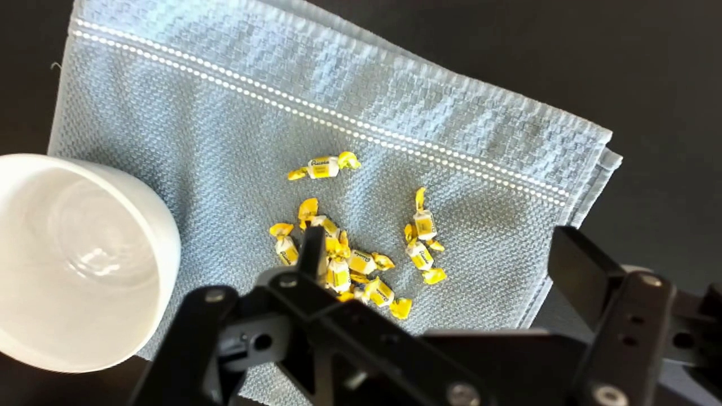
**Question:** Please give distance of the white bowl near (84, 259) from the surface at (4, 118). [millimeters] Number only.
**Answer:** 128

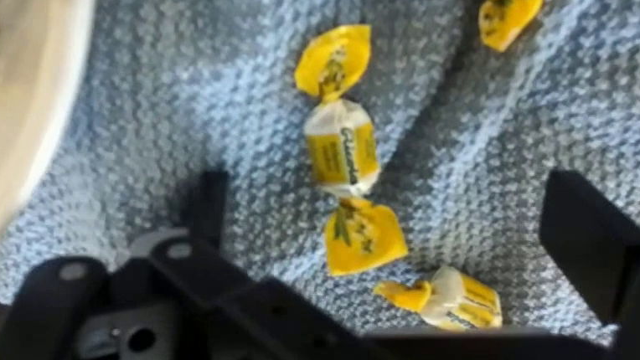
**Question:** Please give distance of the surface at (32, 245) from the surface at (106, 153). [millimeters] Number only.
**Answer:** 57

